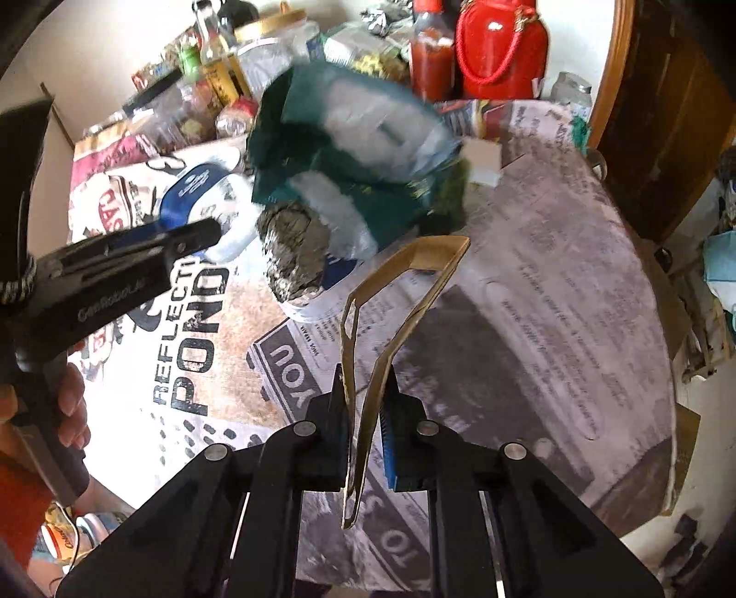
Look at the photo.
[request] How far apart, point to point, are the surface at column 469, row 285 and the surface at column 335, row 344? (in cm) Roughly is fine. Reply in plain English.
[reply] The actual distance between the surface at column 469, row 285 and the surface at column 335, row 344 is close to 9 centimetres.
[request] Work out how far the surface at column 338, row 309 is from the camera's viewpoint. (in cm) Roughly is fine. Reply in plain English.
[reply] In this image, the depth of the surface at column 338, row 309 is roughly 18 centimetres.
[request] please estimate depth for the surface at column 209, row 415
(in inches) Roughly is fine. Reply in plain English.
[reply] In this image, the depth of the surface at column 209, row 415 is roughly 7 inches.
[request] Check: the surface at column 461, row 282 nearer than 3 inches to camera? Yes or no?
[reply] No
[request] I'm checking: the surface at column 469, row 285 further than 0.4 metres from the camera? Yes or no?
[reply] No
